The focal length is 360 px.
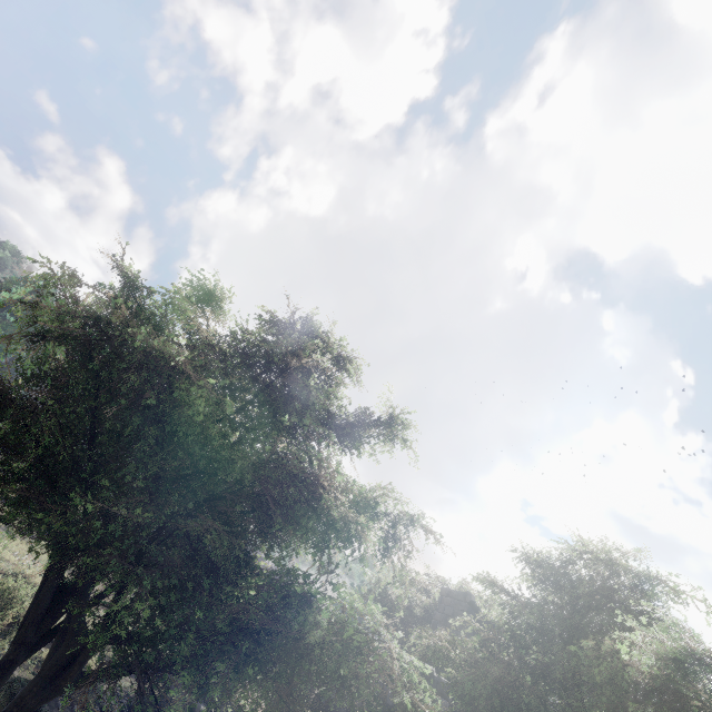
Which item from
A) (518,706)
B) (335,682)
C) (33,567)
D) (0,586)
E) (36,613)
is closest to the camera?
(335,682)

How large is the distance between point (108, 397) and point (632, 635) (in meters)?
6.24

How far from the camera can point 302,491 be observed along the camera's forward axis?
14.4 feet

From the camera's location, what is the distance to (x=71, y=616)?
16.0 feet

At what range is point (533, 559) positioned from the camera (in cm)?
763

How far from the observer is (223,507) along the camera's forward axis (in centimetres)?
450

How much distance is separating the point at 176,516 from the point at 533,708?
6.51 m

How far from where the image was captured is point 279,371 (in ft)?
19.7

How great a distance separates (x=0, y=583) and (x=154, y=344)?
41.5 feet

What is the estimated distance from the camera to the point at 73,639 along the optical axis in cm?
468

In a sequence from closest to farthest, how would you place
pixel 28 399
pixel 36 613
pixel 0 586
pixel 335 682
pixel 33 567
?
pixel 335 682 → pixel 28 399 → pixel 36 613 → pixel 0 586 → pixel 33 567

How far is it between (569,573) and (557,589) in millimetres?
554

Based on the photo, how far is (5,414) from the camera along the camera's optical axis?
436 centimetres

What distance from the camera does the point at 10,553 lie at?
12.7m

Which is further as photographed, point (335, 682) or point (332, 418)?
point (332, 418)

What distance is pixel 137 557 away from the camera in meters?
4.50

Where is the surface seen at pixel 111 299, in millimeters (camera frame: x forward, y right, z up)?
(3924, -2692, 619)

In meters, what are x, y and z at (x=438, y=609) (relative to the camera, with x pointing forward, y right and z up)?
(18.34, 4.27, -13.04)

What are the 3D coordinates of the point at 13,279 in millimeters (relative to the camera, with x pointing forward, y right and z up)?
(28766, -27642, 6158)

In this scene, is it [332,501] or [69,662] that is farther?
[69,662]

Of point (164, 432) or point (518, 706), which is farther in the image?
point (518, 706)

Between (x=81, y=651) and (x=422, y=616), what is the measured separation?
19955mm

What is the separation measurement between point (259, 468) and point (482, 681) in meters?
4.92
